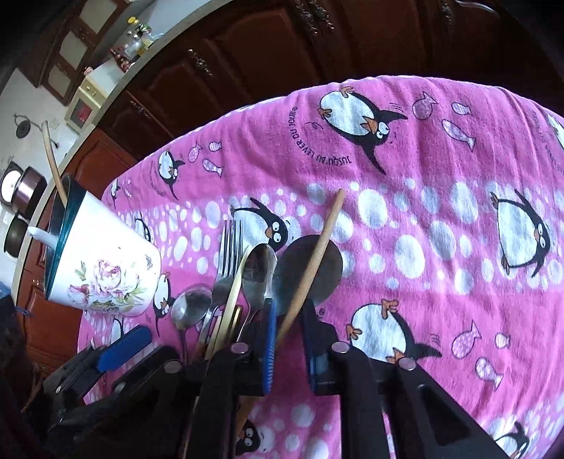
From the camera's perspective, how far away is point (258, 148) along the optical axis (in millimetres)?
150

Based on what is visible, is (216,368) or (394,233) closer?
(216,368)

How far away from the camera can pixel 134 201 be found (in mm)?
252

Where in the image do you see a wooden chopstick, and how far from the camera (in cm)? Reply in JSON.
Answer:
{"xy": [317, 254], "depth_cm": 12.5}

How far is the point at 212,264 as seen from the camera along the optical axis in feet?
0.565

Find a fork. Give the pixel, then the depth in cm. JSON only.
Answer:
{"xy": [229, 247], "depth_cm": 16.9}

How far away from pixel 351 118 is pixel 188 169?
15.5 centimetres

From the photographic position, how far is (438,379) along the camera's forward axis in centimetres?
7.7

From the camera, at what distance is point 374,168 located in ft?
0.393

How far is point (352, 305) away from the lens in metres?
0.115

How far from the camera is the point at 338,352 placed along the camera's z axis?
0.250 ft

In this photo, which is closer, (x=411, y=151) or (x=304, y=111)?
(x=411, y=151)

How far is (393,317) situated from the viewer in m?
0.102

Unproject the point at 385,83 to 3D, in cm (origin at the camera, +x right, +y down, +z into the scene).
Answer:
(6.7, -11.1, 10.1)

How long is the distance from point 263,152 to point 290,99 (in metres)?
0.046

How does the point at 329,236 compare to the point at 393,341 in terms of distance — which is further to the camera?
the point at 329,236

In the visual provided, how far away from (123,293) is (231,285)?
117 millimetres

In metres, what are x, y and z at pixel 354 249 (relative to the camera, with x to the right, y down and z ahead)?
(0.042, -0.001, 0.125)

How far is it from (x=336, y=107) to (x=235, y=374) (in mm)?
155
